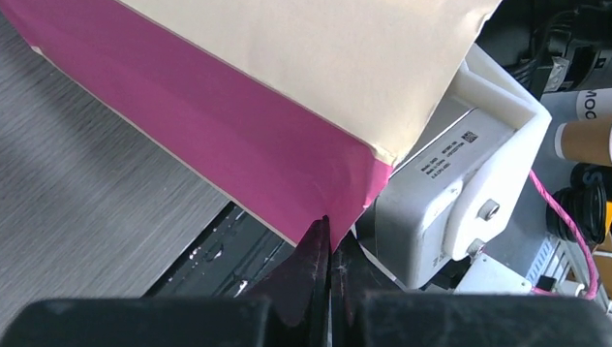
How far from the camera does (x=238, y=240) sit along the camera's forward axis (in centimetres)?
37.5

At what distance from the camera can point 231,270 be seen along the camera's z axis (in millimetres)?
372

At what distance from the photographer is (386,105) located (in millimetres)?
87

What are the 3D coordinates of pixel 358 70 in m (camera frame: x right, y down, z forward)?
(0.011, -0.022, 0.089)

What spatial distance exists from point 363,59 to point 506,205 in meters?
0.069

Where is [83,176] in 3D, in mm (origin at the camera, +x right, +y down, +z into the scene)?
(-156, 2, 306)

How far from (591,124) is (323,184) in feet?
2.324

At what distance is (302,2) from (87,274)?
0.289m

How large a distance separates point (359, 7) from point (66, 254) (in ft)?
0.961

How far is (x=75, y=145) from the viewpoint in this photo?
11.89 inches

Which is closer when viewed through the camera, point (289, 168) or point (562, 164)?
point (289, 168)

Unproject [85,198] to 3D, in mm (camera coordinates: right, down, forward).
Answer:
(-156, 18, 308)

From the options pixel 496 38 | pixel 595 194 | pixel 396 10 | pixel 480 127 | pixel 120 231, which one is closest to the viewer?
pixel 396 10

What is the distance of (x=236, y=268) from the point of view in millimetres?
375

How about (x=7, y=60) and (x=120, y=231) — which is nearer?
(x=7, y=60)

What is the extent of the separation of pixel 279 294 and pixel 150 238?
0.280m

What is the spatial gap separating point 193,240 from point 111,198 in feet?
0.235

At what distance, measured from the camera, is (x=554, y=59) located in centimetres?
15.8

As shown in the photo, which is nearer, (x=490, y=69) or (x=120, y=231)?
(x=490, y=69)

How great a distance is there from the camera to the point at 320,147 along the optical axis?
102 millimetres

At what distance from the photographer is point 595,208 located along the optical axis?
2.162 feet

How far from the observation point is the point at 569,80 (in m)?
0.166

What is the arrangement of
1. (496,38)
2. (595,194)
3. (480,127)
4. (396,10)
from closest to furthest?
(396,10)
(480,127)
(496,38)
(595,194)
